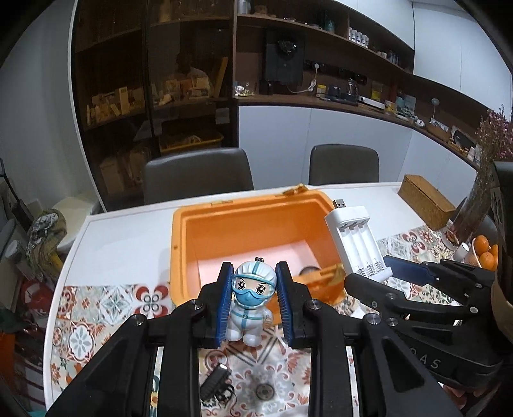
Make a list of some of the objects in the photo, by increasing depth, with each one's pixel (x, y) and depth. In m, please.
1. orange plastic box: [290, 226], 0.418 m
2. dark gray chair: [201, 173], 0.635 m
3. dark gray chair: [329, 164], 0.684 m

